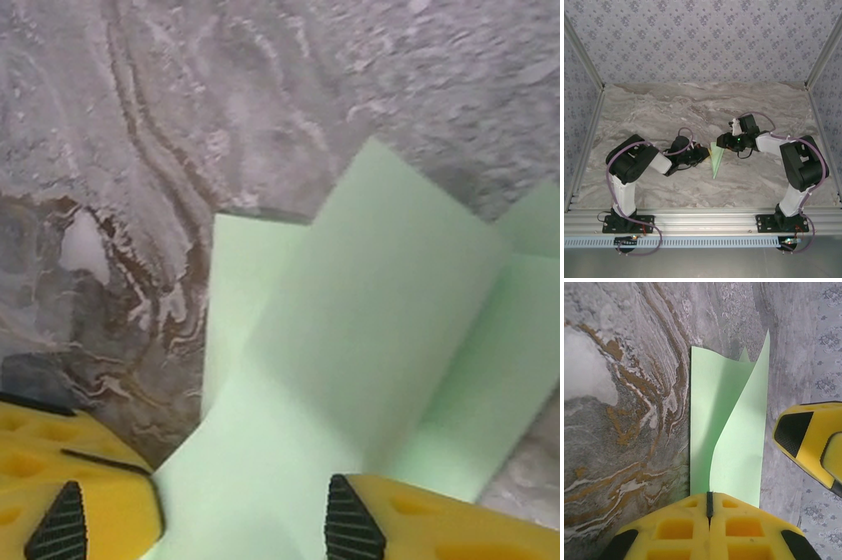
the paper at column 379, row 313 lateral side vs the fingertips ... right
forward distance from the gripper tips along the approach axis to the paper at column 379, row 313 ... 23 mm
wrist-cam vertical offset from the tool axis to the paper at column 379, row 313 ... 19 mm up
